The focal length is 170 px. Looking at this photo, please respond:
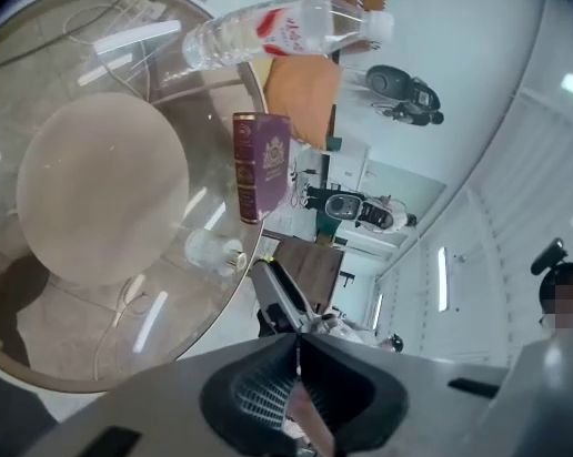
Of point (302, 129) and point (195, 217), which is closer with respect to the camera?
point (195, 217)

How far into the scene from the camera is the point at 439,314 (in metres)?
2.17

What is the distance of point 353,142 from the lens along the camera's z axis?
294.0cm

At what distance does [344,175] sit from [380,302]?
4387 mm

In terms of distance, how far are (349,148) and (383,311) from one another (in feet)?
16.83

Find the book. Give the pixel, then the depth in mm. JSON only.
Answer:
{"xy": [260, 166], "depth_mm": 332}

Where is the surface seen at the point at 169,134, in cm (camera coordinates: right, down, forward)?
(-32.5, -26.9, 39.5)

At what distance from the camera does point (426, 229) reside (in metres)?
3.45

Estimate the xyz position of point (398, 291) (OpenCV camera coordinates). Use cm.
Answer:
(339.8, 184.3, 424.7)

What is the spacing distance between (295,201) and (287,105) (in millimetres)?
1632

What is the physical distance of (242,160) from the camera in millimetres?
306

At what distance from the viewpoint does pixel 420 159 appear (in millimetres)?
2542

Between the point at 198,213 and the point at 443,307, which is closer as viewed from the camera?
the point at 198,213

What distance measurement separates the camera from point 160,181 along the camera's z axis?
420 mm

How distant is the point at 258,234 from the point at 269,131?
0.950ft

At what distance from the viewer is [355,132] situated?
2766 millimetres

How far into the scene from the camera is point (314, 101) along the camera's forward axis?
0.74m

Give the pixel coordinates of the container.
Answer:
[212, 251]

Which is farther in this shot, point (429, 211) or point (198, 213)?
point (429, 211)
